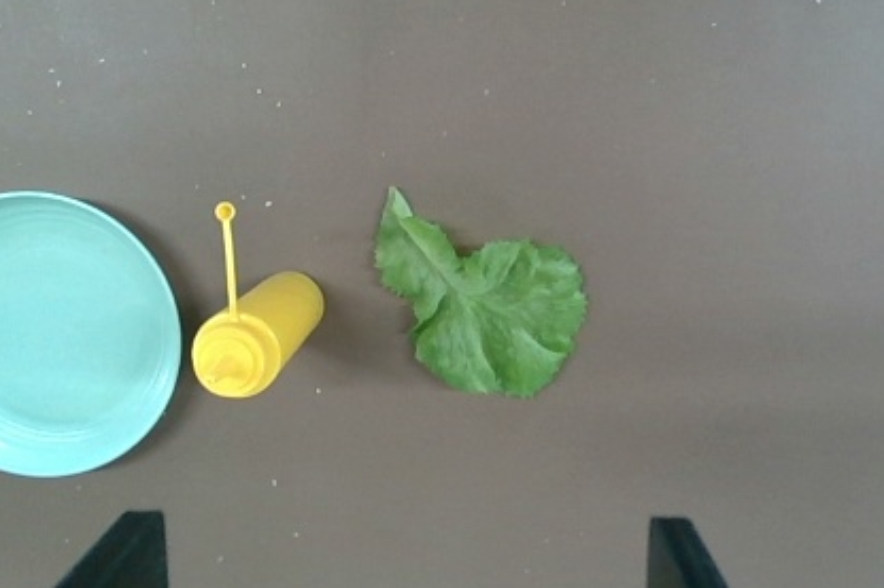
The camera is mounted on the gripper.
Q: Distance of the lettuce leaf at 498,308 from the gripper fingertips? Give it in cm.
A: 40.6
Q: Need depth of the yellow squeeze bottle at 247,340 from the camera. Give it in cm.
A: 42.8
Q: What left-right shift would put the TCP in line with the yellow squeeze bottle at 247,340? Give it in cm. Use signs: + is right.
A: -10.2
